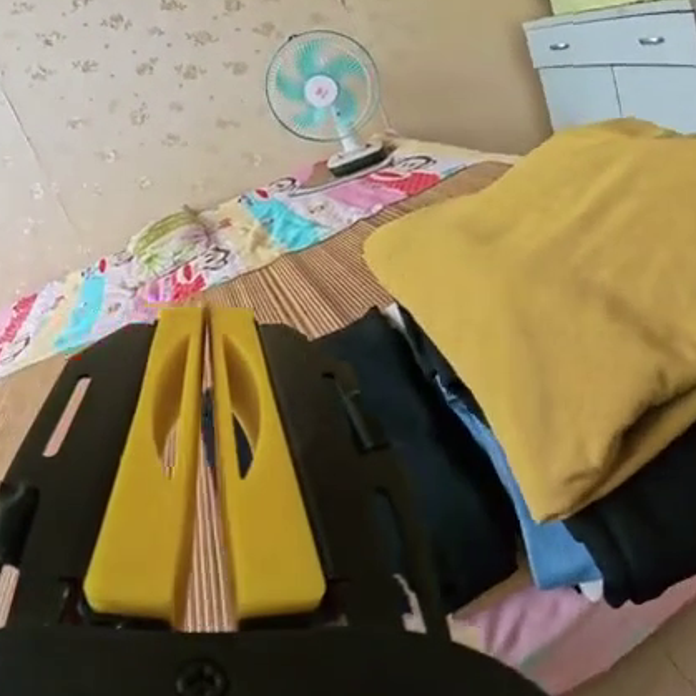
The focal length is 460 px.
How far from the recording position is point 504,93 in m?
2.523

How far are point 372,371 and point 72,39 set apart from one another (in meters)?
2.266

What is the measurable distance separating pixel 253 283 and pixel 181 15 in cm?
155.0

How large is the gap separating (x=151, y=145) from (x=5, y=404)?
1.512 metres

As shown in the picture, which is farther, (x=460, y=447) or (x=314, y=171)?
(x=314, y=171)

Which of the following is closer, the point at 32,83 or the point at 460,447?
the point at 460,447

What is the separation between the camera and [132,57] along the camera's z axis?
181.6cm

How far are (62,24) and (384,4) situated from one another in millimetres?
1667

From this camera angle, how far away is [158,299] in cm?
148.8

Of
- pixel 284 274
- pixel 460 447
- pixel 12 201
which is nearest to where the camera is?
pixel 460 447

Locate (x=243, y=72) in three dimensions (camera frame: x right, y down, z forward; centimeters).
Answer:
(-44.7, -137.0, 203.5)

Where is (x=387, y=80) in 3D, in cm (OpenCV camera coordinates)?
(28.6, -139.8, 228.9)

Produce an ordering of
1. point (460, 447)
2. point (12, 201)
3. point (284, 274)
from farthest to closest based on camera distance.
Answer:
point (12, 201) → point (284, 274) → point (460, 447)

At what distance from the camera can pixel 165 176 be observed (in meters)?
2.134

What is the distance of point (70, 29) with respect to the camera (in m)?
1.639

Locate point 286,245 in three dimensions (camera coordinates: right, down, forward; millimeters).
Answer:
(-201, -351, 1561)

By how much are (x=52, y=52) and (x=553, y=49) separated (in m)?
2.729

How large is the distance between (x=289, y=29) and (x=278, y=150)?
63.5 cm

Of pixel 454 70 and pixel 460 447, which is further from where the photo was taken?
pixel 454 70

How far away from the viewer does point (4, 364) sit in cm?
144.5

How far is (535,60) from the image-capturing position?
246.8 centimetres

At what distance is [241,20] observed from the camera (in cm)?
191.9

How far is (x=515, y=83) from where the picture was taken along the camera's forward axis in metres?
2.519
